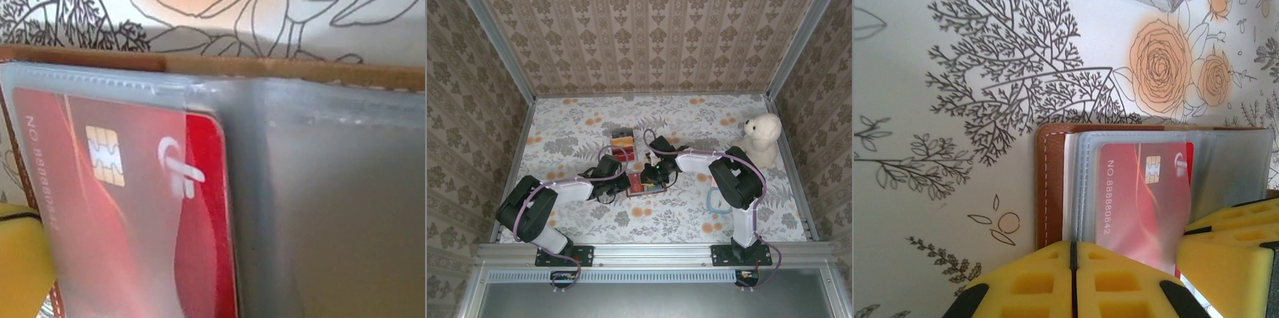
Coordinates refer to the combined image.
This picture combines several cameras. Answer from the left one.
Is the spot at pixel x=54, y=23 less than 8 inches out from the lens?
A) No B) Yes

B

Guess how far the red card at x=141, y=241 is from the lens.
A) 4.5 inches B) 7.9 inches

A

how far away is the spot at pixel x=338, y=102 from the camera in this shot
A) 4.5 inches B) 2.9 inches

B

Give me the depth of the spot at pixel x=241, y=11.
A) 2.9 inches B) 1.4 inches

A

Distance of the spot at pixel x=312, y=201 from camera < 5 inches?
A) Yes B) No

A

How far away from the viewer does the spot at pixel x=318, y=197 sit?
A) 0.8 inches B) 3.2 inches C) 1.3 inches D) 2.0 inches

B

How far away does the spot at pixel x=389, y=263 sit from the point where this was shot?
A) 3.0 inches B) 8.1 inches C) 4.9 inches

A

